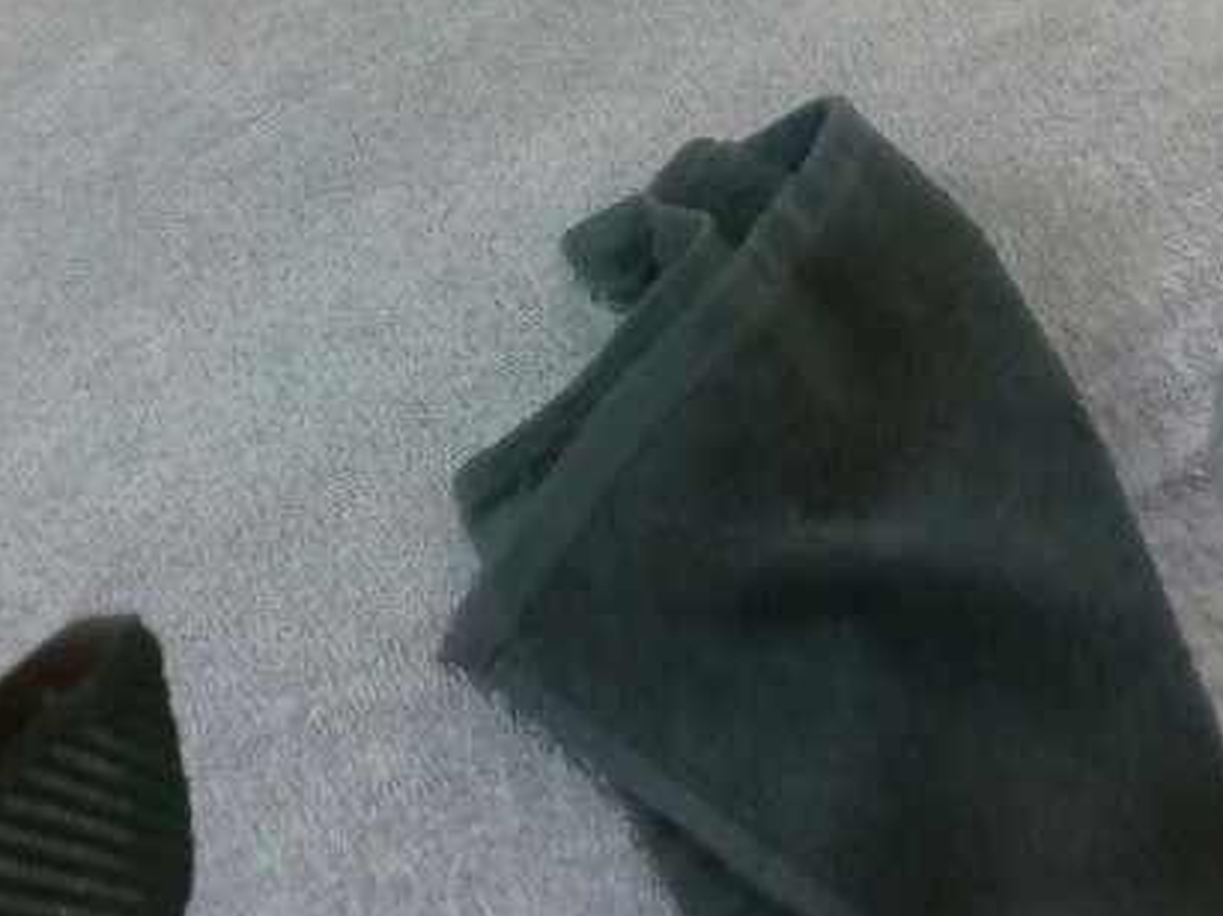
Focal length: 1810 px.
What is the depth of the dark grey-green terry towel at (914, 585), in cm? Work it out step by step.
Physical size ≈ 14.1 cm
Edges: (555, 736), (1122, 498)
Size in the image = √((1122 - 555)² + (736 - 498)²) = 615 px
Depth = focal length · physical size / size in the image = 1810 · 14.1 / 615 = 41.5 cm
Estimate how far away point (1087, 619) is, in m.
0.399
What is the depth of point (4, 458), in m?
0.442
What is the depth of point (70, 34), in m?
0.525
